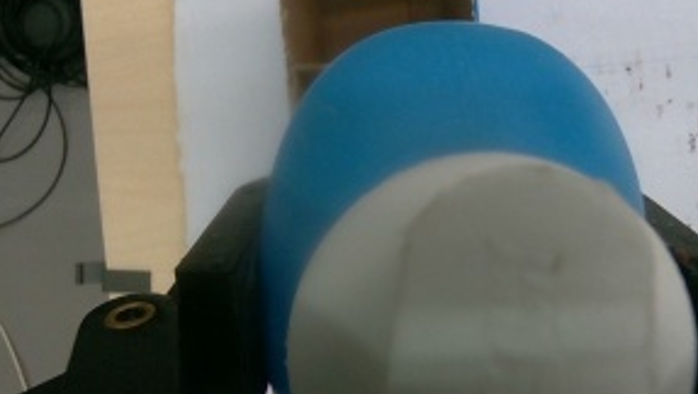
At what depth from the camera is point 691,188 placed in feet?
1.333

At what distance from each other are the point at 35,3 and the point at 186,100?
88.7cm

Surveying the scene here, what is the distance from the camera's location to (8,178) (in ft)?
3.917

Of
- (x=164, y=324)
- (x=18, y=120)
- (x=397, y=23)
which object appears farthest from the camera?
(x=18, y=120)

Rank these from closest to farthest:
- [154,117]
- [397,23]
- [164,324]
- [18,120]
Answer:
[164,324] → [397,23] → [154,117] → [18,120]

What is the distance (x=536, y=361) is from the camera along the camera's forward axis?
5.2 centimetres

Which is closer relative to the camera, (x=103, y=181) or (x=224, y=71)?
(x=224, y=71)

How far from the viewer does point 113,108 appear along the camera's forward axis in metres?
0.477

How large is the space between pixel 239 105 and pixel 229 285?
1.293 ft

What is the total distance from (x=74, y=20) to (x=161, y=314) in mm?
1227

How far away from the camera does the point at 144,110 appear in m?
0.473

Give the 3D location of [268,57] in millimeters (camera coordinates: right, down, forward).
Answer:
(-66, -117, 443)

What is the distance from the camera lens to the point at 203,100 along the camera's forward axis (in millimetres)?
454

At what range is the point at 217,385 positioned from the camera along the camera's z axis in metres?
0.077

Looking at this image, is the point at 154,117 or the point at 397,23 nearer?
the point at 397,23

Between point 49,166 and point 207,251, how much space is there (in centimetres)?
126.5

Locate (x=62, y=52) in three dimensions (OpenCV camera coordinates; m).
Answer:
(-0.591, -0.300, 1.115)

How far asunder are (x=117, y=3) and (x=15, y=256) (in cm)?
96.0

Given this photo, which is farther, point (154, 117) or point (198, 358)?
point (154, 117)

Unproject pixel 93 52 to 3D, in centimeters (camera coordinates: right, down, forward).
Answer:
(-22.4, -12.8, 47.5)

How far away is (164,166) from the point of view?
475mm

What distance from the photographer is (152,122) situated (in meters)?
0.473

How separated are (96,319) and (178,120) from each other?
414mm
